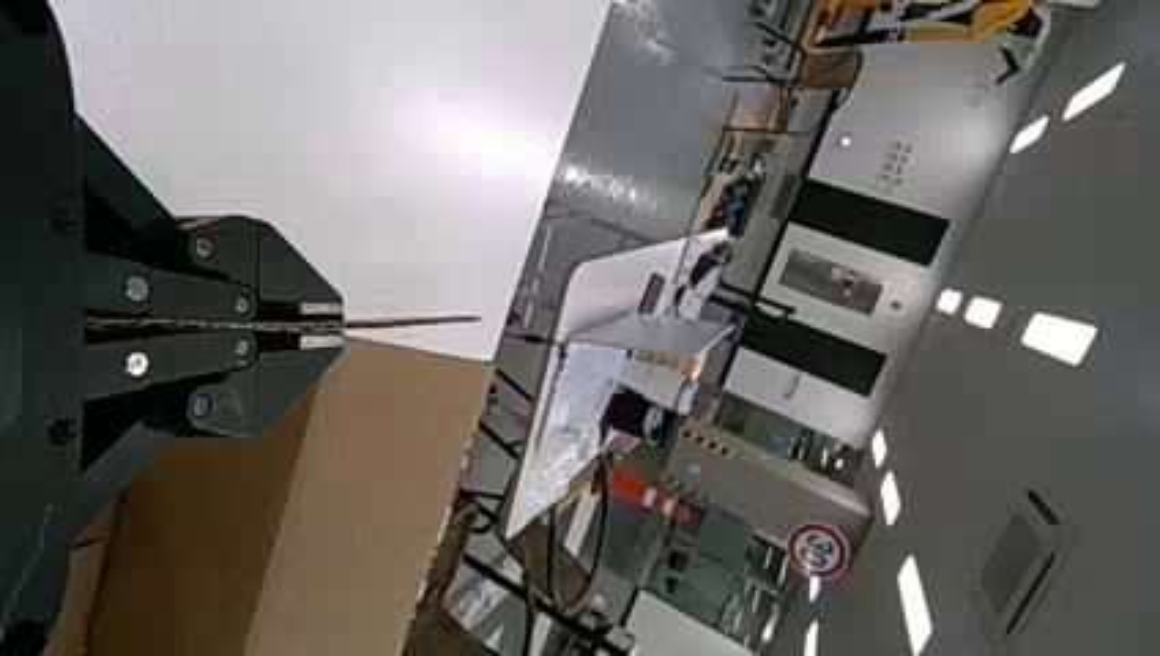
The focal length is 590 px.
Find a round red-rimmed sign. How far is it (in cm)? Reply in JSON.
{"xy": [819, 545], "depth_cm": 447.1}
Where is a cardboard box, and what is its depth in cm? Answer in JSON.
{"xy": [280, 526], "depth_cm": 23.1}
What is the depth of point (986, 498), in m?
4.29
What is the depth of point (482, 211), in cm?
49.5
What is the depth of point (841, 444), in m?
9.50
